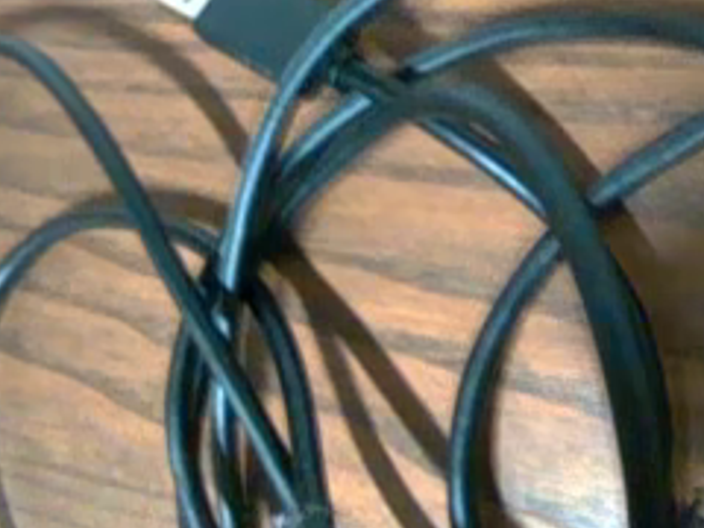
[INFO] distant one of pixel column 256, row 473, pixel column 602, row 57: Pixel column 256, row 473
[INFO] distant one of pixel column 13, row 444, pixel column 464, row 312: Pixel column 13, row 444
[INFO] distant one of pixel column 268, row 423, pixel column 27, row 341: Pixel column 27, row 341
